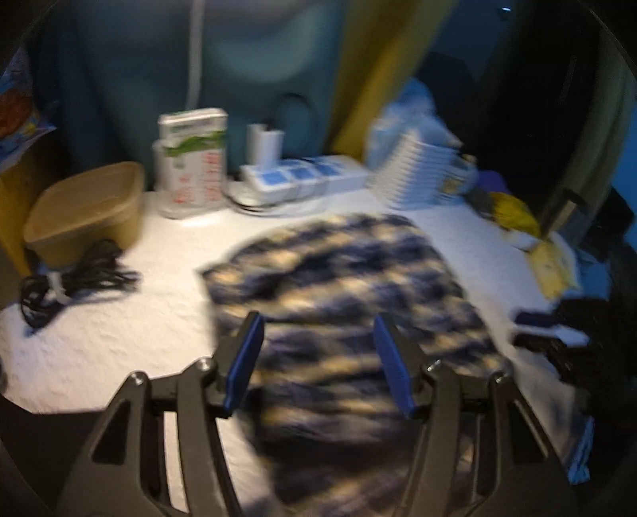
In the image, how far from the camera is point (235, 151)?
0.296 meters

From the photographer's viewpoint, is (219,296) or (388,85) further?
(388,85)

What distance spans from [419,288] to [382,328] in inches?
4.51

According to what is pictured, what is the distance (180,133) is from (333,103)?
0.203 metres

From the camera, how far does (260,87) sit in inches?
8.88

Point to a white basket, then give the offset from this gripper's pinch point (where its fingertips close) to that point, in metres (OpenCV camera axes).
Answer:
[418, 175], offset (0.147, -0.153, 0.182)

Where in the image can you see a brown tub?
(88, 215)

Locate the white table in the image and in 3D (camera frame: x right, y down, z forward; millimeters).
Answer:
(120, 318), at (-173, 53, 159)

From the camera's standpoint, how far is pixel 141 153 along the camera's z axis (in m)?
0.236

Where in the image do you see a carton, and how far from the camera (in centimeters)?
(193,159), 21.8 centimeters

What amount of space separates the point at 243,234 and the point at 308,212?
9.1 centimetres

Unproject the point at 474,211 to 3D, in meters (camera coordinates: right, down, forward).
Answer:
(0.322, -0.095, 0.412)

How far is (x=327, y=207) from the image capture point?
0.322m

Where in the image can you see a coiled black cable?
(72, 278)

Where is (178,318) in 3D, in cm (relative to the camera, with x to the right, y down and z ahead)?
(-11.5, 5.1, 17.8)

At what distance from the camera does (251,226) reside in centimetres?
27.2

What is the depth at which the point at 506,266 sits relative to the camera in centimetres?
31.8

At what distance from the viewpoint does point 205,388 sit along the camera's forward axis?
0.066 m

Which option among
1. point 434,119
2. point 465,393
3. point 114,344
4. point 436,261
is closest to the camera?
point 465,393

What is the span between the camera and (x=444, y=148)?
0.284 m

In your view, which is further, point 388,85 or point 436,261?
point 388,85

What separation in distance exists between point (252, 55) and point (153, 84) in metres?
0.116
